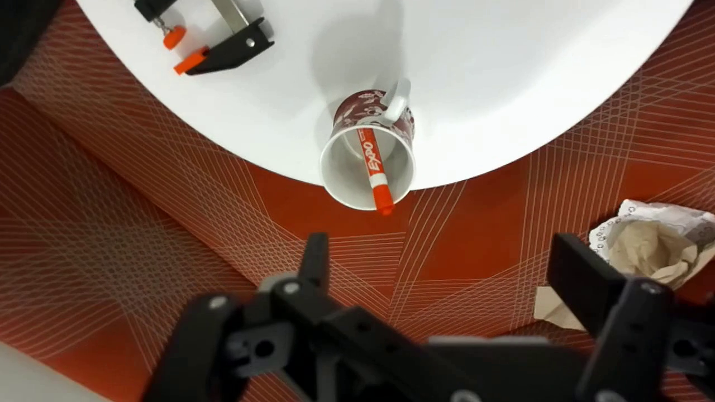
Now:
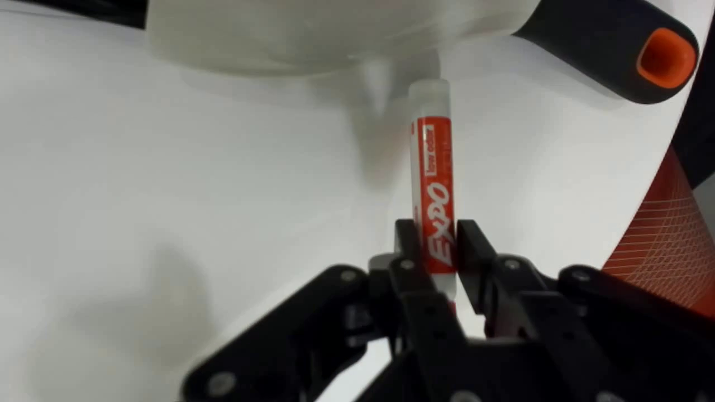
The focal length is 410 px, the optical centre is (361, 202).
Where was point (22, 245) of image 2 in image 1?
out of view
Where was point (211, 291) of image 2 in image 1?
[409, 21]
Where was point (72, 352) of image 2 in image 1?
[336, 43]
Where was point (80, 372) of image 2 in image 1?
[335, 57]
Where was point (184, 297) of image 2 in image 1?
[395, 22]
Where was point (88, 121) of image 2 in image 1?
out of view
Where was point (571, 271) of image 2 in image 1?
on the gripper
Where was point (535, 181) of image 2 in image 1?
out of view
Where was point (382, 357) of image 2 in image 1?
[490, 95]
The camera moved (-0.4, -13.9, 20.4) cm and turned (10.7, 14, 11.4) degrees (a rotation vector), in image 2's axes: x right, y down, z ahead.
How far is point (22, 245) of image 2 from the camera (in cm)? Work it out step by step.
Same point in image 1: out of view, so can't triangulate
Depth by eye ~ 17.7 cm
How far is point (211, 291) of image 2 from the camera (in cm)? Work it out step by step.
Same point in image 1: (409, 21)
Lens distortion: small
Without the rotation = (409, 21) rotated by (-10.7, -14, -11.4) degrees = (281, 109)
Shift in y = 109 - 291 = -182 px
Pixels from centre = 109 - 202 = -93 px
Depth = (focal length * move down - pixels from centre * move ahead) / shift = (410 * (-13.9) - (-93) * 20.4) / (-182) = (-5699 - (-1897.2)) / (-182) = -3801.8 / (-182) = 20.9 cm
